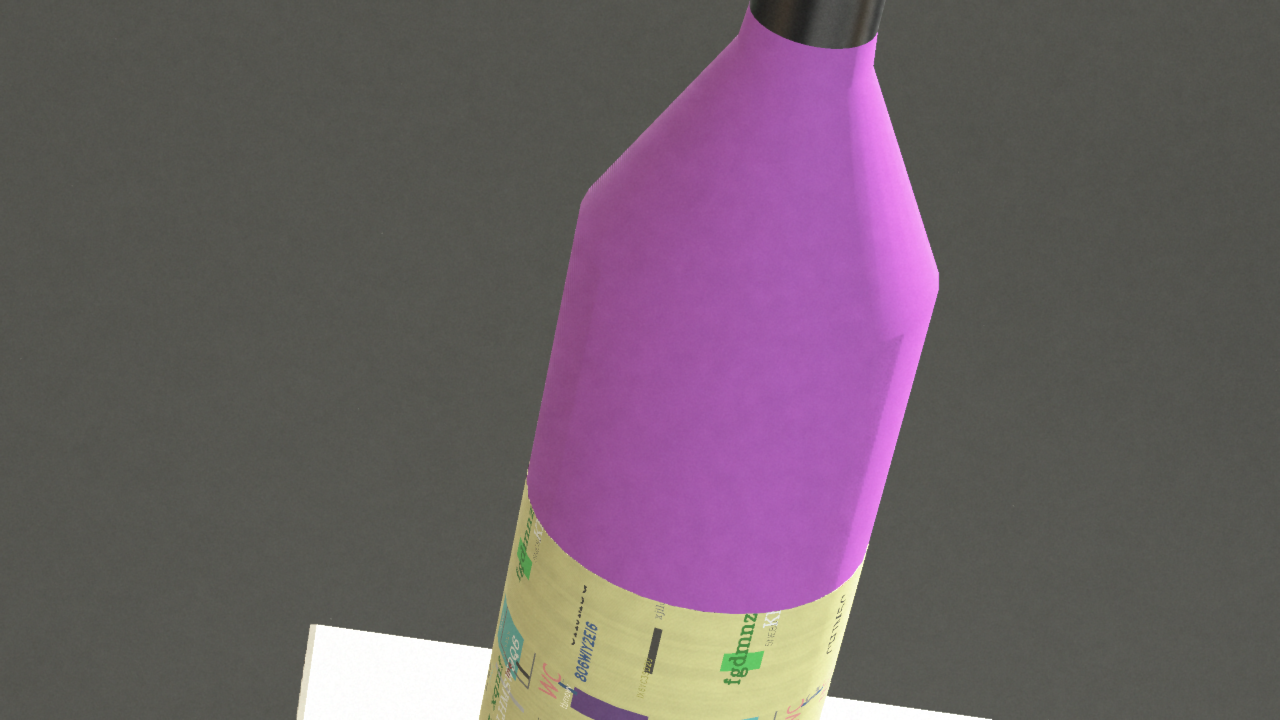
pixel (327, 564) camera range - 2.3 meters
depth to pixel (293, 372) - 2.5 meters
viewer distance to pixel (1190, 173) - 3.0 meters
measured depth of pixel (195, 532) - 2.3 meters
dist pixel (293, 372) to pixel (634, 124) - 0.6 meters
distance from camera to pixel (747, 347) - 0.7 meters
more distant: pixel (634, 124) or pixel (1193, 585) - pixel (634, 124)
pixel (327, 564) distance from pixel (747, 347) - 1.6 meters
